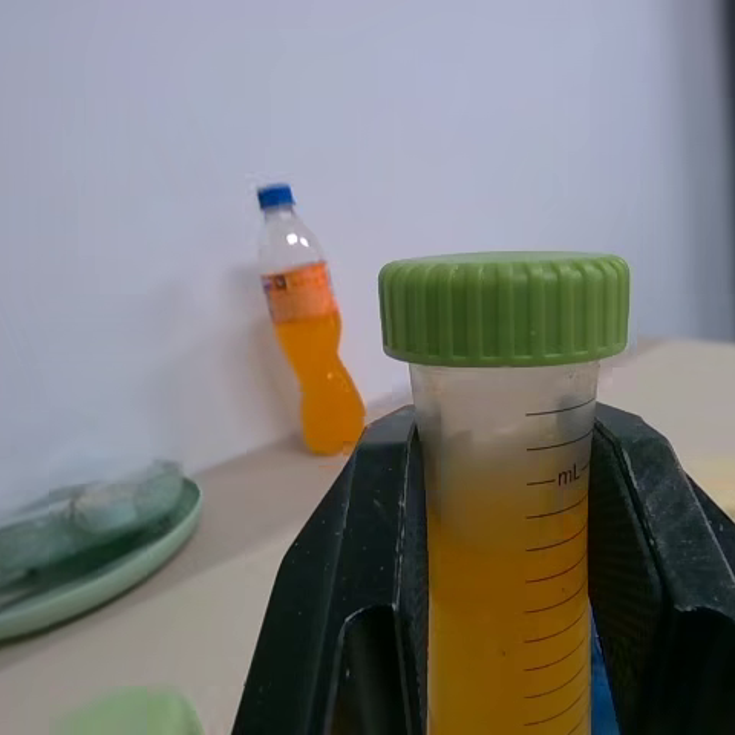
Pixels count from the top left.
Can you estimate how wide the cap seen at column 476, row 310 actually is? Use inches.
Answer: Best guess: 0.5 inches.
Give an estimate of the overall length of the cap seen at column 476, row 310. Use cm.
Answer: My estimate is 3.2 centimetres.
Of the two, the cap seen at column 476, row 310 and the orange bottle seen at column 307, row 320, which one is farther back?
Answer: The orange bottle, by depth.
